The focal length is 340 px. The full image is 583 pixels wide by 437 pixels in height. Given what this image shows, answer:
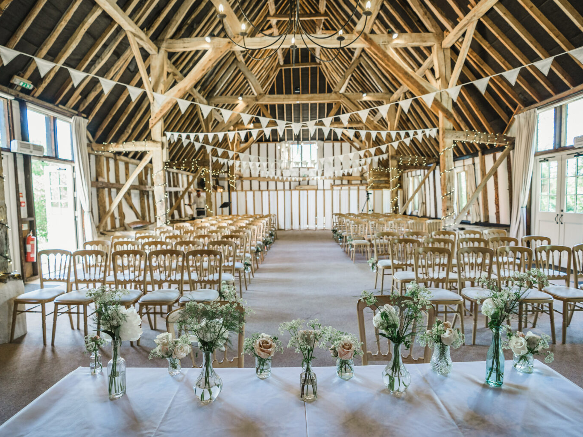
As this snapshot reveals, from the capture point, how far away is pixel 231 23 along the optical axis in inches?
279

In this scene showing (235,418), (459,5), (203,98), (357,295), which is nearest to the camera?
(235,418)

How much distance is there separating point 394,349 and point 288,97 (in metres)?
12.5

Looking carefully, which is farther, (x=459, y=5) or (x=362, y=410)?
(x=459, y=5)

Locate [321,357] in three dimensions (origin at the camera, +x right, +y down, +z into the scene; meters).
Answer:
(0.30, 1.38, 3.37)

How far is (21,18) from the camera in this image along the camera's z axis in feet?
19.3

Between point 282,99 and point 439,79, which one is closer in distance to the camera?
point 439,79

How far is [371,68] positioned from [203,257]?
35.0 feet

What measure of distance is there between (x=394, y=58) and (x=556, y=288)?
19.0ft

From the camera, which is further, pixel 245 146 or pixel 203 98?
pixel 245 146

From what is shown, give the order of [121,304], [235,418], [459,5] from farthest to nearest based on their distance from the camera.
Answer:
1. [459,5]
2. [121,304]
3. [235,418]

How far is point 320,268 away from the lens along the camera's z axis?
319 inches

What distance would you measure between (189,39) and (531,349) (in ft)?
29.8

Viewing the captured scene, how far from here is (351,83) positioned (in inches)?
607

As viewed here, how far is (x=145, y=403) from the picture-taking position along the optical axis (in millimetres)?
1620

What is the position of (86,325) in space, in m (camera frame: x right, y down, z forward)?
(-2.47, 1.30, 4.17)

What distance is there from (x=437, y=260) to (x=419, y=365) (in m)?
4.03

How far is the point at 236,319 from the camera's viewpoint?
1.70 m

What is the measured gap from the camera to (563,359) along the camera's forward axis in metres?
3.28

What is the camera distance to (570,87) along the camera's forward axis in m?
6.87

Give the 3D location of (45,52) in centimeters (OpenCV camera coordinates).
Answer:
(-458, -309, 644)

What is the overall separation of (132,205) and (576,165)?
12600 millimetres

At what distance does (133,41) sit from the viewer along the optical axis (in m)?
7.26
